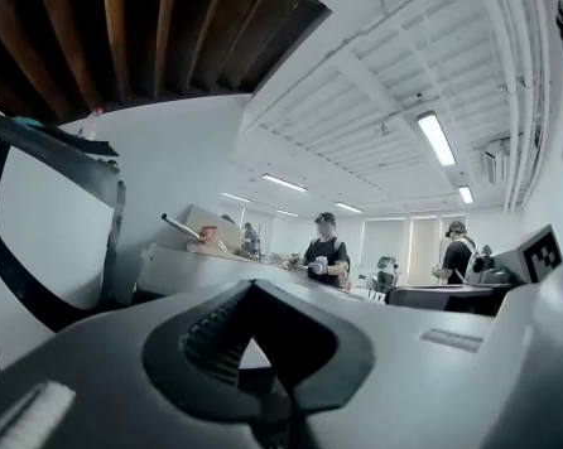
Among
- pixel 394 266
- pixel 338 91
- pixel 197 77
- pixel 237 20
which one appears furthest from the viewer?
pixel 394 266

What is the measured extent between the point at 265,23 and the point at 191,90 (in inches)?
37.95

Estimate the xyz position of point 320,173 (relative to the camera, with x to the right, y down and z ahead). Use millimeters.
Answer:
(902, -1151, 4256)

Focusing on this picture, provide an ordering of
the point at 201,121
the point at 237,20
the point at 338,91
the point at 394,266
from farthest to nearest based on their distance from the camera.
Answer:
the point at 394,266
the point at 338,91
the point at 201,121
the point at 237,20

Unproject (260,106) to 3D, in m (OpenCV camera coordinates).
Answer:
(-0.216, -1.358, 1.916)

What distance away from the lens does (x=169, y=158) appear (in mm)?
1469

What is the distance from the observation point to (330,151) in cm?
330.8

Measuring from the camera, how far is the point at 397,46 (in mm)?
1109

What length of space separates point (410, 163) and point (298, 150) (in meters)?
2.12

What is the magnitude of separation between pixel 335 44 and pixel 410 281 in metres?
6.30

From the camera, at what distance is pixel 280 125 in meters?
2.69

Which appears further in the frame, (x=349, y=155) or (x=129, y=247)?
(x=349, y=155)

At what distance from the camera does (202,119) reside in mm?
1598

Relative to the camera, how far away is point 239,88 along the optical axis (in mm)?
1720

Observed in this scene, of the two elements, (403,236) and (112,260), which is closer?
(112,260)

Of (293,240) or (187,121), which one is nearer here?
(187,121)

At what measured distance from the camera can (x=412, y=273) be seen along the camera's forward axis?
5.35 m

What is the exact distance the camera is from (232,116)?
182.5cm

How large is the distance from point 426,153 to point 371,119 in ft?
3.35

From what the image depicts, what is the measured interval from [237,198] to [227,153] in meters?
3.58

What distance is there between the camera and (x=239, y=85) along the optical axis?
1661 mm

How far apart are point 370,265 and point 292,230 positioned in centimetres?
288.5

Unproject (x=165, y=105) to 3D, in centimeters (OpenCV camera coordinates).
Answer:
(-106.7, -108.6, 134.0)
